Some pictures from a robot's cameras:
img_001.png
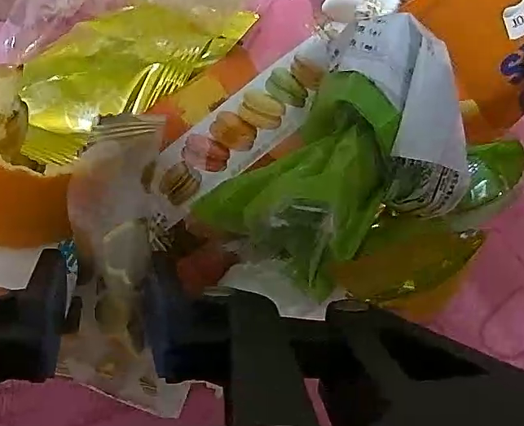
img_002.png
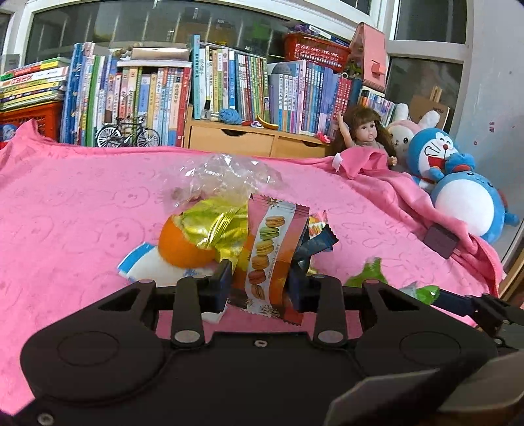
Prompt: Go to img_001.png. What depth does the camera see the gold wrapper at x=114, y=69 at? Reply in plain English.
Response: It's 17.9 centimeters away.

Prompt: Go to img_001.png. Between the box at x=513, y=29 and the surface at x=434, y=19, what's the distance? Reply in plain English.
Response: Around 3.1 centimeters.

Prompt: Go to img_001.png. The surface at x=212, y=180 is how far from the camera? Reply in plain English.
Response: Its depth is about 14.2 centimeters.

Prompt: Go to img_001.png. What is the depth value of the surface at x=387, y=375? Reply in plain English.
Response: The depth is 7.9 centimeters.

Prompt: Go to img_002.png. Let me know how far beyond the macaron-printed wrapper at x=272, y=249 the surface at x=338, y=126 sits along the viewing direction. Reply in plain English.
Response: Just about 55.9 centimeters.

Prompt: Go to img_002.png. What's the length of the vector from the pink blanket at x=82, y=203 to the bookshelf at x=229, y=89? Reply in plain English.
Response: approx 50.0 centimeters

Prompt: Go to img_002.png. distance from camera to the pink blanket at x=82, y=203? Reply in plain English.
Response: That's 29.1 centimeters.

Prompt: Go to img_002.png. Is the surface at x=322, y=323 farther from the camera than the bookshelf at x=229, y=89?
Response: nope

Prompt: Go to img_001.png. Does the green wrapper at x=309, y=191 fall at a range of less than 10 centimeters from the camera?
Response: nope

